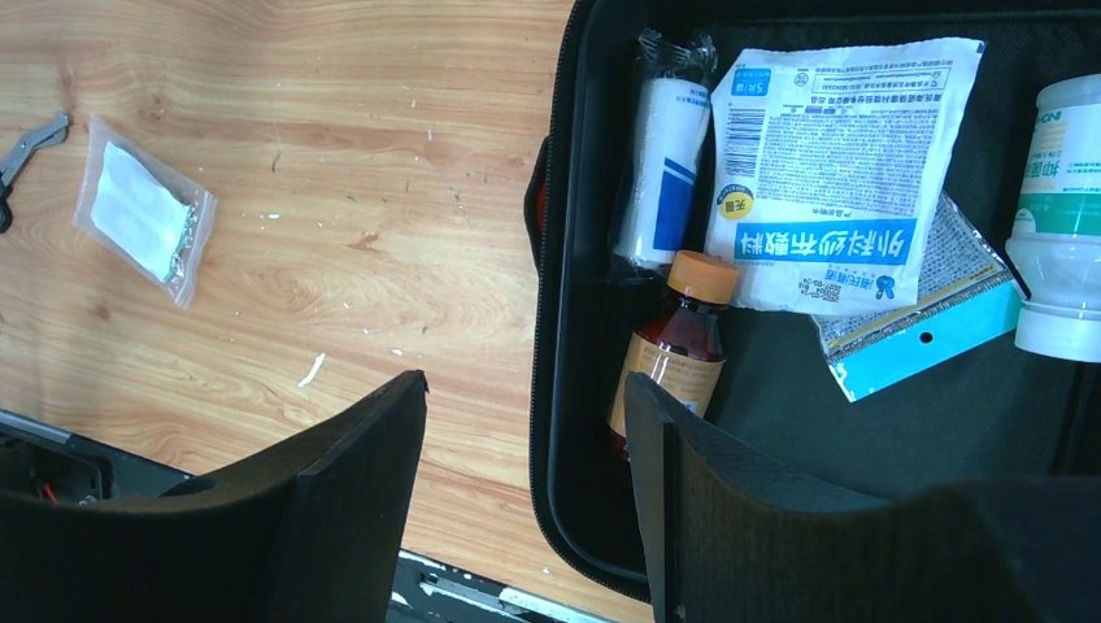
How far should the jaws open to grab the white printed packet at x=839, y=117? A rough figure will do. Say it as you would aloud.
Answer:
nine centimetres
How far does the white printed packet at x=839, y=117 sit from the brown bottle at x=674, y=351? A rough figure will do. Say it as you would aloud.
Answer:
eleven centimetres
